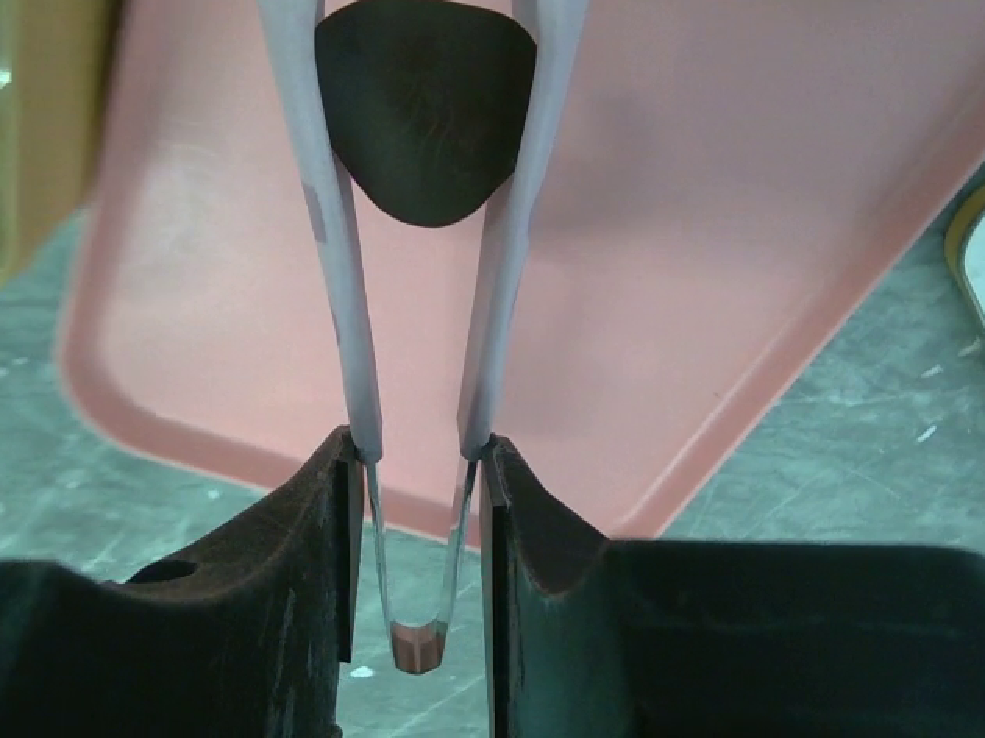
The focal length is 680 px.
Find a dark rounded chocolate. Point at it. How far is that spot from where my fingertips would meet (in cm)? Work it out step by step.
Where the fingertips would meet: pixel (429, 445), depth ≈ 14.9 cm
Dark rounded chocolate: pixel (425, 106), depth ≈ 8.9 cm
Forward = object depth − fingertip depth = 8.9 − 14.9 = -6.0 cm
Right of the fingertips ≈ 0.2 cm
Down from the fingertips ≈ -5.2 cm
Total distance = √(forward² + right² + down²) = √((-6.0)² + 0.2² + (-5.2)²) = 7.9 cm
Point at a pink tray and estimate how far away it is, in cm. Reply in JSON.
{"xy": [750, 223], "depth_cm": 20.8}
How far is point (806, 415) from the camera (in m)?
0.256
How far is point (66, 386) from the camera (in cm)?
21.9
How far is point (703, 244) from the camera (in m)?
0.211
